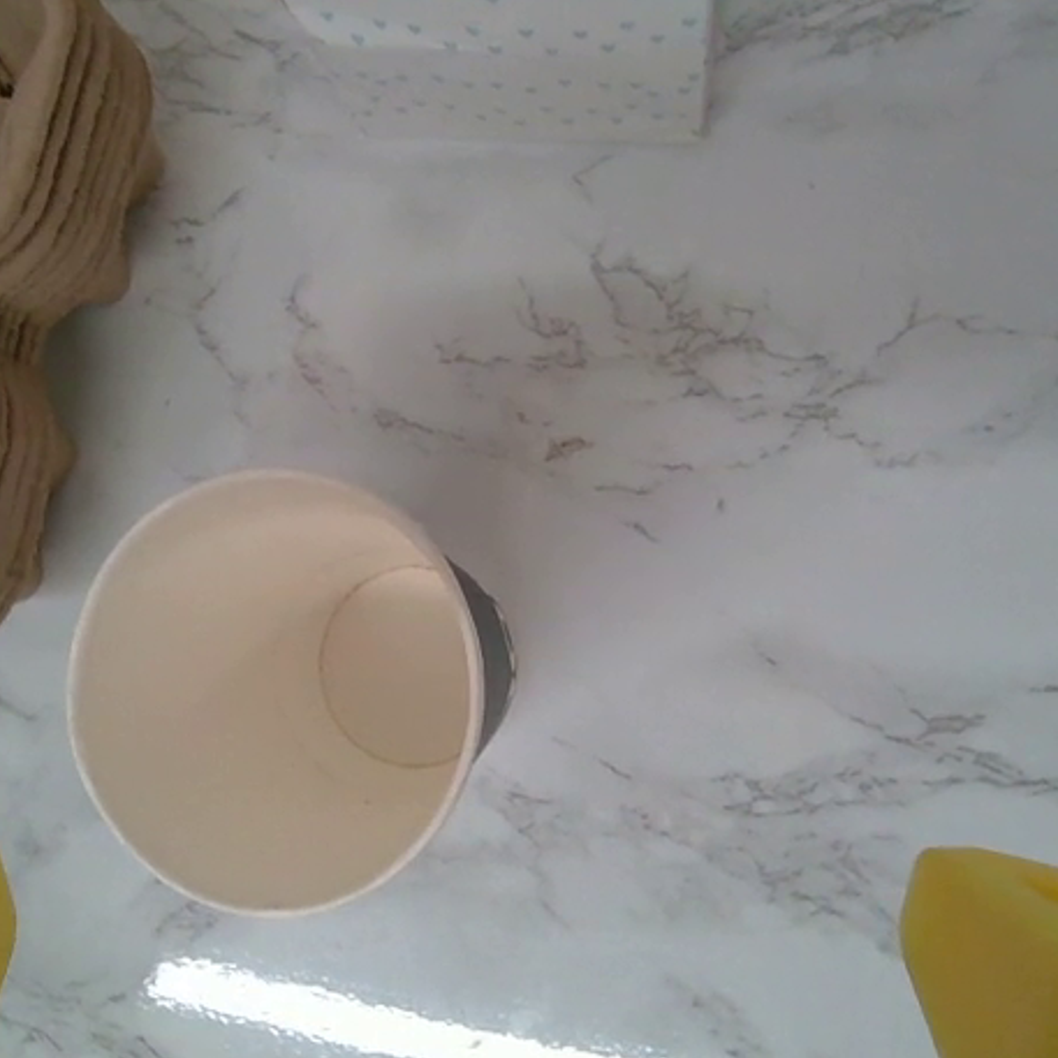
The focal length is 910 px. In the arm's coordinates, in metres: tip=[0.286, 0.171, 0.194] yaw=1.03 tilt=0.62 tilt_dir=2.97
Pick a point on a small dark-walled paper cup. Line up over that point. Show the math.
Small dark-walled paper cup: pixel (278, 695)
Going straight down, the gripper lands at: (610, 746)
Gap right in the image ≈ -0.090 m
Gap up in the image ≈ 0.015 m
Image right, in the arm's axes = (cos(yaw), sin(yaw)) = (cos(1.03), sin(1.03)) = (0.515, 0.857)
Image up, in the arm's axes = (-sin(yaw), cos(yaw)) = (-0.857, 0.515)
Move = gap right * image right + gap up * image up = -0.090 * (0.515, 0.857) + 0.015 * (-0.857, 0.515) = (-0.059, -0.069) m
Goal = tip + move = (0.286, 0.171) + (-0.059, -0.069) = (0.227, 0.102) m
Length of the move = sqrt((-0.059)^2 + (-0.069)^2) = 0.091 m
Lined up before moving (within 0.02 m)? 0.091 >= 0.02, so no
